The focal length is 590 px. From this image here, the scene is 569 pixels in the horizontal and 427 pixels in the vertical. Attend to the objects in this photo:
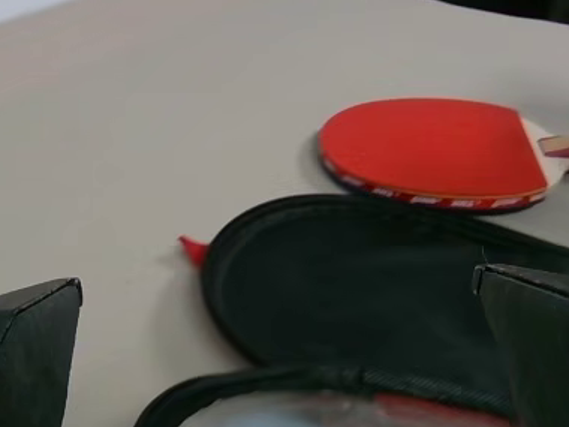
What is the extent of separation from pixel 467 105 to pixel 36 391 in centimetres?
40.7

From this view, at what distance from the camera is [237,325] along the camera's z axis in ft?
0.876

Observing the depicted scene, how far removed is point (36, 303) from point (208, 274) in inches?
8.26

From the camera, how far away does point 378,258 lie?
320mm

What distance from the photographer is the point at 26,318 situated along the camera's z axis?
0.076 meters

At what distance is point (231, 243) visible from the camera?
1.030ft

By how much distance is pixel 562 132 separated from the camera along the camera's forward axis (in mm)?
441

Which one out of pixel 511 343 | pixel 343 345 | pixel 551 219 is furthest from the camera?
pixel 551 219

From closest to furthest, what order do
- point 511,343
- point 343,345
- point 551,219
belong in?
point 511,343 < point 343,345 < point 551,219

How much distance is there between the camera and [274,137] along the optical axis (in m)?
0.421

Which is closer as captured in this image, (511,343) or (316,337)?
(511,343)

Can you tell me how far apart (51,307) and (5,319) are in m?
0.014

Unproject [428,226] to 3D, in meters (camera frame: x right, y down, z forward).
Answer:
(0.080, 0.008, 0.341)

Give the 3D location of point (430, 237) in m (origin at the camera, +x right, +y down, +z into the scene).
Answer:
(0.079, 0.014, 0.334)

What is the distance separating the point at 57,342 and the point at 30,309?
0.042 ft

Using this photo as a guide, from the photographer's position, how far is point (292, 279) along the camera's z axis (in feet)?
0.989

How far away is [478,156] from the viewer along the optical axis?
1.239 feet

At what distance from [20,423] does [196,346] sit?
197mm

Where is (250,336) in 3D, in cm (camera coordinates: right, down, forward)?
(-1.5, 5.6, 26.3)

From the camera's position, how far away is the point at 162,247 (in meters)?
0.318

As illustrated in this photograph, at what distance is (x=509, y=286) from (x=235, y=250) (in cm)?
22.1

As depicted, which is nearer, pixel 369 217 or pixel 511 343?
pixel 511 343
